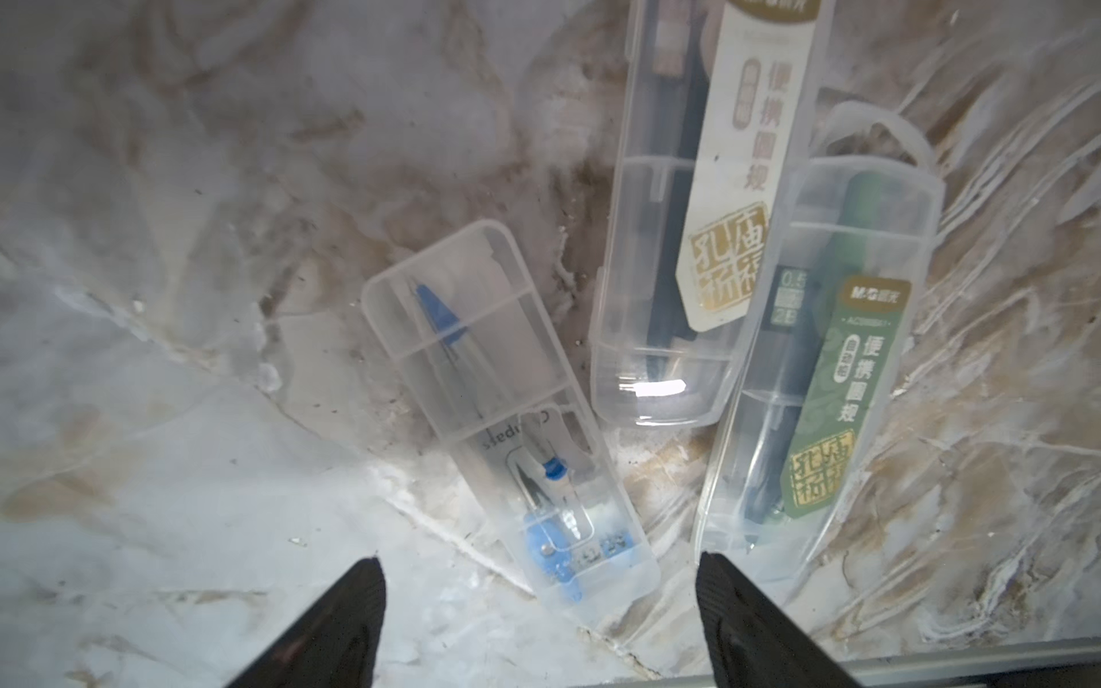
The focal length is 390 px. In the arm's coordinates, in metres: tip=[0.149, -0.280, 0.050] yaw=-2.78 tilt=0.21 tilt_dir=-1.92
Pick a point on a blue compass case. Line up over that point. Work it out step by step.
Blue compass case: at (502, 411)
Spot straight below the gripper: (528, 475)
Offset right in the picture ~ -0.008 m
Offset up in the picture ~ 0.023 m
Picture right, in the arm's axes = (cos(yaw), sin(yaw)) = (cos(-2.78), sin(-2.78)) = (-0.935, -0.354)
Picture up, in the arm's axes = (-sin(yaw), cos(yaw)) = (0.354, -0.935)
Move = offset right * picture right + offset up * picture up = -0.008 * (-0.935, -0.354) + 0.023 * (0.354, -0.935) = (0.016, -0.019) m
Goal = tip + move = (0.149, -0.280) + (0.016, -0.019) = (0.165, -0.299) m
Length of the move = sqrt(0.016**2 + (-0.019)**2) = 0.025 m
Already lined up (within 0.02 m)? 0.025 >= 0.02, so no
